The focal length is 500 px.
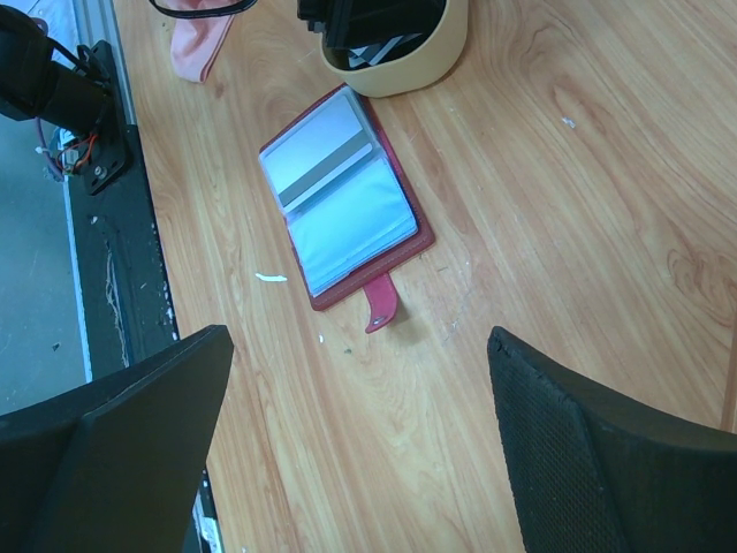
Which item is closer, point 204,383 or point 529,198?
point 204,383

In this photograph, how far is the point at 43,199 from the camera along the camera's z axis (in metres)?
0.60

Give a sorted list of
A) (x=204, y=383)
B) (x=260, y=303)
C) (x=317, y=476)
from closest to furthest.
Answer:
(x=204, y=383)
(x=317, y=476)
(x=260, y=303)

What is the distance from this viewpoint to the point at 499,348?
13.4cm

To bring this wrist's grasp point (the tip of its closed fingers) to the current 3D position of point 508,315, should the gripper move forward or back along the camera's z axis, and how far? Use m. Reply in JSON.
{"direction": "forward", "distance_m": 0.148}

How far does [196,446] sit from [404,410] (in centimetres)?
21.1

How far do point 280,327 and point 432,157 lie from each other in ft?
0.56

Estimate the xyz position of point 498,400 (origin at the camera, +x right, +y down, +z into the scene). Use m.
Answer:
(0.036, 0.034, 0.136)

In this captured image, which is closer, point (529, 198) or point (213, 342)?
point (213, 342)

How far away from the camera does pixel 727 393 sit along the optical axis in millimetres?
228

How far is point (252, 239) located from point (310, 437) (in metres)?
0.17

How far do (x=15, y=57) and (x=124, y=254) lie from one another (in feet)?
0.67

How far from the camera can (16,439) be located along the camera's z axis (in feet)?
0.21

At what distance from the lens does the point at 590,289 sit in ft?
0.91

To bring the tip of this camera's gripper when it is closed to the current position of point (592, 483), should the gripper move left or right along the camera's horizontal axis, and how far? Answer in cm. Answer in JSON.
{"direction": "right", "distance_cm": 3.9}

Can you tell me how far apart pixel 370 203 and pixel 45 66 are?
1.276 ft

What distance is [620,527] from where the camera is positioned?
0.223 ft

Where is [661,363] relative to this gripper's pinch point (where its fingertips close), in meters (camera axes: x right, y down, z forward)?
(0.156, 0.026, 0.103)

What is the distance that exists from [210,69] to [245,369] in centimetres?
30.2

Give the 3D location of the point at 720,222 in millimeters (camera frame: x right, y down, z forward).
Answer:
(181, -28, 251)

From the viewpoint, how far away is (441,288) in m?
0.32

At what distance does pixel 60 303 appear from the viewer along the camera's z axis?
21.23 inches

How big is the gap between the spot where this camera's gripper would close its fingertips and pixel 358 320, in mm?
200

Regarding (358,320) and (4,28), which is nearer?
(358,320)

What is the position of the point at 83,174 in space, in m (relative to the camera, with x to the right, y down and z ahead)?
(-0.323, -0.116, 0.561)

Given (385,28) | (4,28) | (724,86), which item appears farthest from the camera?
(4,28)

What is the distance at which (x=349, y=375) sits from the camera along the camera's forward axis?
1.130 ft
